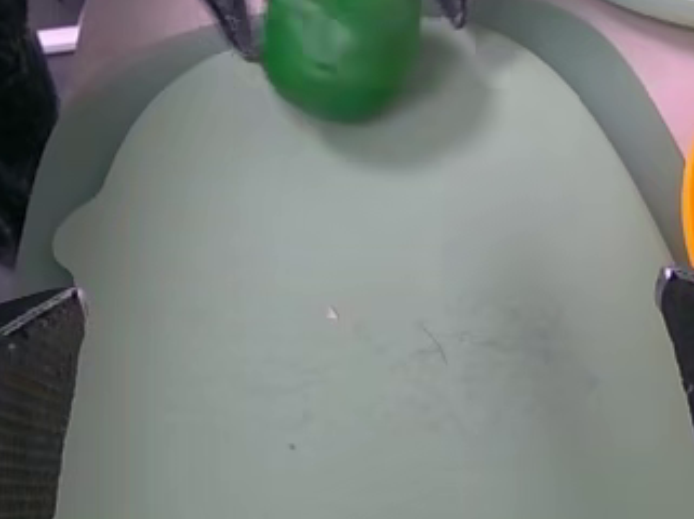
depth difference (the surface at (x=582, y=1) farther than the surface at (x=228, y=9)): 0.044 m
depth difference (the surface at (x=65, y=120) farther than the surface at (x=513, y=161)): 0.043 m
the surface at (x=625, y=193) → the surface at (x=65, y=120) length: 0.205 m
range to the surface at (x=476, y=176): 0.280 m
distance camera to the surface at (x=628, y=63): 0.307 m
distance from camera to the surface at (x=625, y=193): 0.267 m
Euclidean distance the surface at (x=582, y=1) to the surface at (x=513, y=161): 0.090 m
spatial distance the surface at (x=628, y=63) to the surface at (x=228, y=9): 0.141 m
